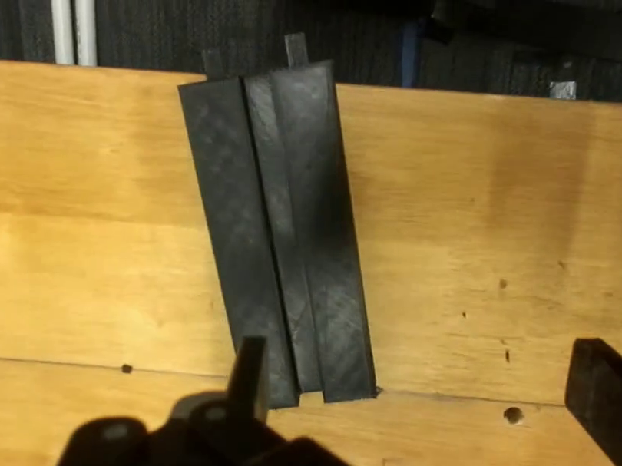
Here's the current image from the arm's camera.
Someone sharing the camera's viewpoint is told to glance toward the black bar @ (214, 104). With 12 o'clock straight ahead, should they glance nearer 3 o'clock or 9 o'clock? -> 9 o'clock
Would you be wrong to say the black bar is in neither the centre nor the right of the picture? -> no
